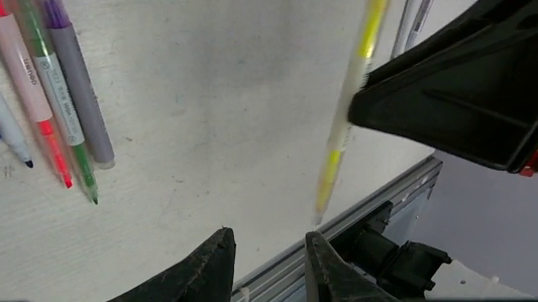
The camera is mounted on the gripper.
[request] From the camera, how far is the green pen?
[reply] I'd estimate 6.9 in.
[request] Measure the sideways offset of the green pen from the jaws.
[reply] Just about 4.1 in left.
